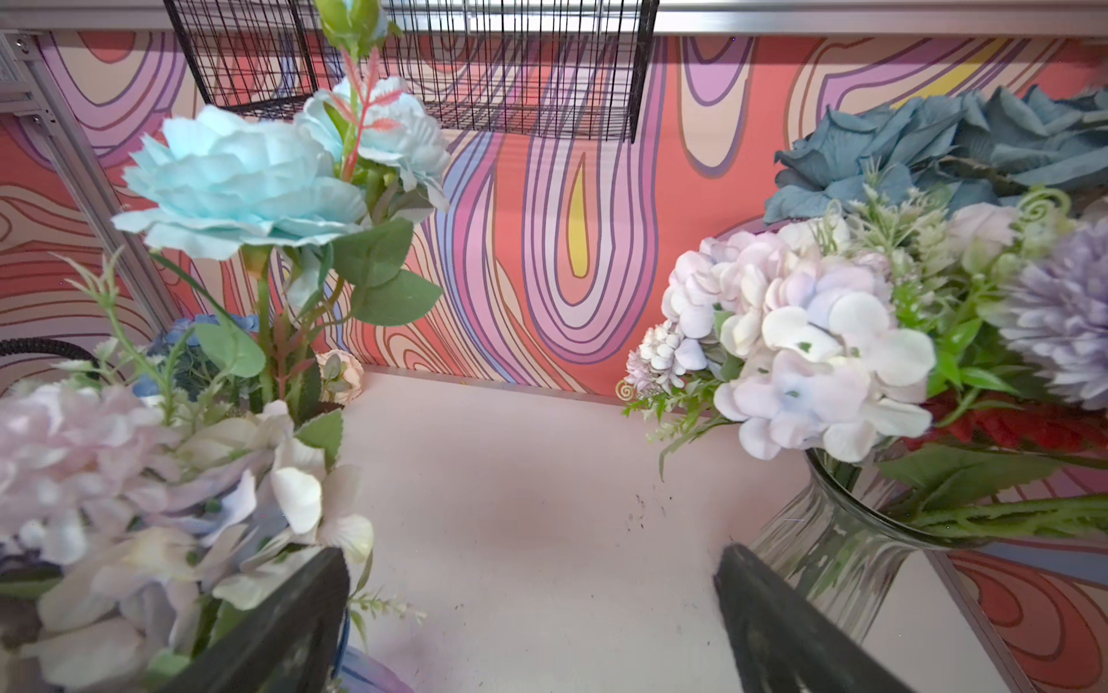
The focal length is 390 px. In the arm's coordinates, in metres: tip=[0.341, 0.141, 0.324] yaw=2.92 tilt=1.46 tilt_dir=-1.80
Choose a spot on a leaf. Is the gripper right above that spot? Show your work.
Leaf: at (394, 304)
Where the gripper would land: below the image
Error right in the image: about -0.060 m
Error up in the image: about 0.107 m
Image right, in the arm's axes = (cos(yaw), sin(yaw)) = (cos(2.92), sin(2.92)) = (-0.976, 0.220)
Image up, in the arm's axes = (-sin(yaw), cos(yaw)) = (-0.220, -0.976)
Move = error right * image right + error up * image up = -0.060 * (-0.976, 0.220) + 0.107 * (-0.220, -0.976) = (0.035, -0.118) m
New position = tip + move = (0.341, 0.141) + (0.035, -0.118) = (0.376, 0.023) m
Distance to move = sqrt(0.035^2 + (-0.118)^2) = 0.123 m
Lined up (within 0.02 m)? 0.123 >= 0.02, so no
